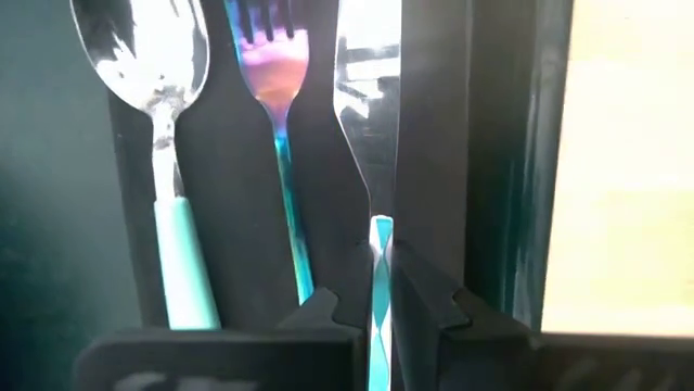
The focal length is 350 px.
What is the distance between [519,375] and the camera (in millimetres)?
36

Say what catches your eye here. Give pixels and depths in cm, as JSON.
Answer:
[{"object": "knife", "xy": [369, 109], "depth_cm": 11.5}, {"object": "flat black rectangle", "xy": [240, 163], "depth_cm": 12.0}, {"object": "fork", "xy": [277, 99], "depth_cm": 11.5}, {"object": "teal-handled spoon", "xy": [175, 250], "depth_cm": 12.0}]

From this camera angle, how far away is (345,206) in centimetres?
12.3

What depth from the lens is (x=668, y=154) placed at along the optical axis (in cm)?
12.4

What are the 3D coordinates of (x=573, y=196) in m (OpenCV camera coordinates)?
(0.082, 0.000, 0.128)

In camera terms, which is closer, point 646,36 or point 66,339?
point 646,36

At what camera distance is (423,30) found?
0.359ft

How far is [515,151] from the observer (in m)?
0.111

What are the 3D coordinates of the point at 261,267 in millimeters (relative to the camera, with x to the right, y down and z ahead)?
(-31, 26, 127)

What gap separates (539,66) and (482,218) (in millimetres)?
50

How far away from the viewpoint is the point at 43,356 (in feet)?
0.457

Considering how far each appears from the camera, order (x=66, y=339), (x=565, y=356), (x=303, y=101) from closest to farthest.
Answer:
(x=565, y=356) < (x=303, y=101) < (x=66, y=339)

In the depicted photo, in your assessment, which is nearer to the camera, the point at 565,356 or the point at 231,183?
the point at 565,356

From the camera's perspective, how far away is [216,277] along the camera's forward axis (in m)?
0.128

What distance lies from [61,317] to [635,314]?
0.225m

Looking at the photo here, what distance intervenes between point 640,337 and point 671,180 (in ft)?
0.418

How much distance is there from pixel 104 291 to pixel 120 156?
5.3 centimetres

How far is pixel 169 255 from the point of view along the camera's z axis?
0.120 m
